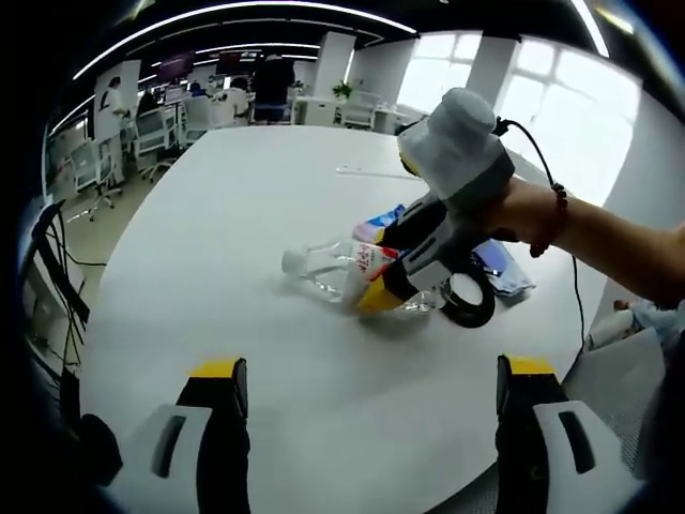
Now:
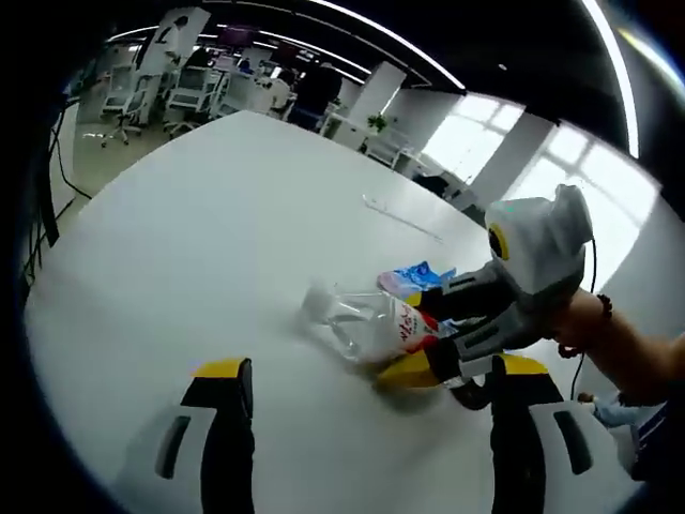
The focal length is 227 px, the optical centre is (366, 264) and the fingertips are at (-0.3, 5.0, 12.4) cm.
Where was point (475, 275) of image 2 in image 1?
[423, 200]
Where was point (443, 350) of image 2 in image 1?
[394, 271]
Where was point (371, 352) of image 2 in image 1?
[348, 291]
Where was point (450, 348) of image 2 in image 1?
[400, 267]
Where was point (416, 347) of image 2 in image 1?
[377, 275]
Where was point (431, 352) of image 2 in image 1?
[387, 276]
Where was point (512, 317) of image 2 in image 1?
[446, 226]
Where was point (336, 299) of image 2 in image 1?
[307, 256]
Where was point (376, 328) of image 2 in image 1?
[349, 270]
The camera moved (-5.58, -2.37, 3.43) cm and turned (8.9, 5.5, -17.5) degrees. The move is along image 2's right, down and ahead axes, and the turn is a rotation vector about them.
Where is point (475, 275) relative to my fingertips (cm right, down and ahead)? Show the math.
In image 1: (423, 200)
Lens distortion: too large to triangulate
Depth by eye ≈ 19.5 cm
Right of the camera ≈ 10.3 cm
Down from the camera ≈ 1.0 cm
Offset = (right, down, depth) - fingertips = (10.3, 1.0, 19.5) - (-0.3, 5.0, 12.4) = (10.6, -4.0, 7.1) cm
Between the fingers? no
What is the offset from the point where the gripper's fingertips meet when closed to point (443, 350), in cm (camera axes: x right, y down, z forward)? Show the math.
In image 1: (394, 271)
Lens distortion: too large to triangulate
Depth by eye ≈ 14.7 cm
Right of the camera ≈ 5.5 cm
Down from the camera ≈ 6.1 cm
Offset = (right, down, depth) - fingertips = (5.5, 6.1, 14.7) - (-0.3, 5.0, 12.4) = (5.8, 1.1, 2.3) cm
Between the fingers? no
